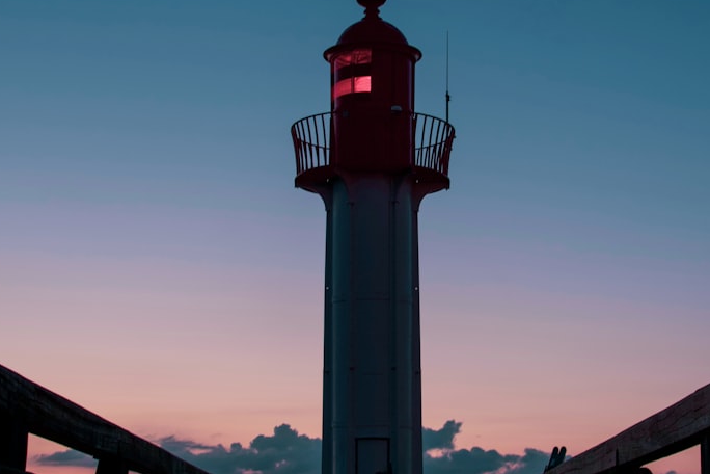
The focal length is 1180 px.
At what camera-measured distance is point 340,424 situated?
17.7 m

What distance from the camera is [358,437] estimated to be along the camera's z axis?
17.6 m

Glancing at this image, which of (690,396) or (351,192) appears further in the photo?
(351,192)

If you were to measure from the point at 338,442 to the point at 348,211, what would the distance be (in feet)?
11.4

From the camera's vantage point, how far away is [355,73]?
1877cm

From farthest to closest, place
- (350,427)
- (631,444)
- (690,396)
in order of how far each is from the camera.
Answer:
(350,427), (631,444), (690,396)

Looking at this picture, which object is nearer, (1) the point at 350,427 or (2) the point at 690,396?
(2) the point at 690,396

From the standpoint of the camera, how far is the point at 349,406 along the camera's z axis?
57.8ft

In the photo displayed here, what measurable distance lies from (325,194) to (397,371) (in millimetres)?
3127

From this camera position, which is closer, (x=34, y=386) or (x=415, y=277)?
(x=34, y=386)

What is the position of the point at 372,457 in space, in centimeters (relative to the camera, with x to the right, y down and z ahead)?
(26, 327, 1754)

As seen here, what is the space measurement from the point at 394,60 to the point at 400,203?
2.35m

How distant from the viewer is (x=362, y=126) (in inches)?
723

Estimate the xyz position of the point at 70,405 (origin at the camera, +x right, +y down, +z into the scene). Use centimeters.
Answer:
(-137, 81, 574)

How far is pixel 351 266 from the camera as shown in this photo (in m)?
17.9

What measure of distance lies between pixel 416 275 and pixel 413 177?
1.53 meters

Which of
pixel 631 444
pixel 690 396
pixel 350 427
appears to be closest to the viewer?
pixel 690 396

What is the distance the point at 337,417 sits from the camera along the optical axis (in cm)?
1772

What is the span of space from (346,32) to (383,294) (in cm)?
439

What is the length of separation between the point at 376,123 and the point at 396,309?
2932mm

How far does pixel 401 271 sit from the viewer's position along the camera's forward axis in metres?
17.9

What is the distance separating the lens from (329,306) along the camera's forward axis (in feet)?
60.1

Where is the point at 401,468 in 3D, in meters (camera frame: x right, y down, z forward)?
(0.69, 3.43, 17.55)
